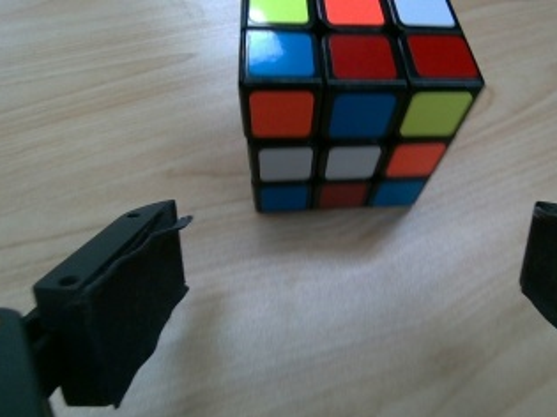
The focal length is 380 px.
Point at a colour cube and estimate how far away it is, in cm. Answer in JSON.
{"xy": [361, 78], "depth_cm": 8.7}
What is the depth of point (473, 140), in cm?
15.5
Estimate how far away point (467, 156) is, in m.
0.151
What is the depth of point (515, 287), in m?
0.125
